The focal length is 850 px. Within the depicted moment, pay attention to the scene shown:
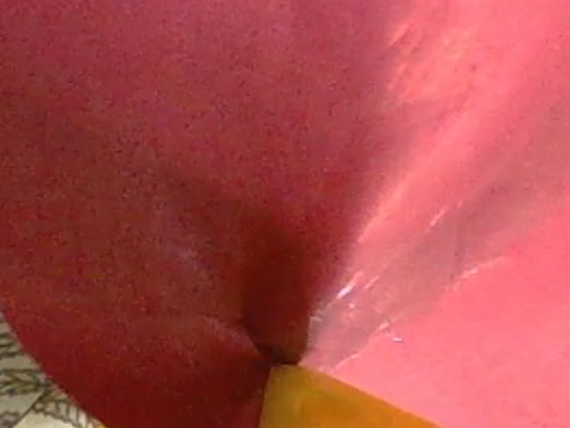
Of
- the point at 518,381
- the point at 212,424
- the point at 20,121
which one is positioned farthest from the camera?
the point at 518,381

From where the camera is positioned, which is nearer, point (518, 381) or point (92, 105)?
point (92, 105)

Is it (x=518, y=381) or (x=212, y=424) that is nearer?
(x=212, y=424)

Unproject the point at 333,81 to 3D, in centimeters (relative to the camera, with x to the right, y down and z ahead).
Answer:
(0.4, -1.1, 6.9)

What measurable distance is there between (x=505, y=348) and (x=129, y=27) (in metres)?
0.08

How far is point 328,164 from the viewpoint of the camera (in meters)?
0.07

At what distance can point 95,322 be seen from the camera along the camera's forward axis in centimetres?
6.8

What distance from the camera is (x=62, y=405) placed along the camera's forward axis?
76 millimetres

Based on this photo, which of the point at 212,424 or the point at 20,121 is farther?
the point at 212,424

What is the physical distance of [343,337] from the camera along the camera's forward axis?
9.4 centimetres

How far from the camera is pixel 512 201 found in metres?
0.10

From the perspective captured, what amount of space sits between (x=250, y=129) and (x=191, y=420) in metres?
0.03

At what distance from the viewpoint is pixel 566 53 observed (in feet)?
0.28

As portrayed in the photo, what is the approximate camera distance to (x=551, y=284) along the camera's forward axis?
0.12 metres

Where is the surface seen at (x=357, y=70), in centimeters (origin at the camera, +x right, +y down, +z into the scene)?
(0.6, -1.2, 7.0)

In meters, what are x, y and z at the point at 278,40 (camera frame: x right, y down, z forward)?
(-0.001, -0.013, 0.063)

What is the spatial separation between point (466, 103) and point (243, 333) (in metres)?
0.03

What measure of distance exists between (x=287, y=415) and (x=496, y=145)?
0.112 feet

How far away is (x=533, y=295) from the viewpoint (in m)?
0.12

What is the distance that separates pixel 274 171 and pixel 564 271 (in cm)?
6.1

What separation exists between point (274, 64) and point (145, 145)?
12mm

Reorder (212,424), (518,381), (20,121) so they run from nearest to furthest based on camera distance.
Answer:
(20,121), (212,424), (518,381)

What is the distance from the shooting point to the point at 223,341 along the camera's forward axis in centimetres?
8.0
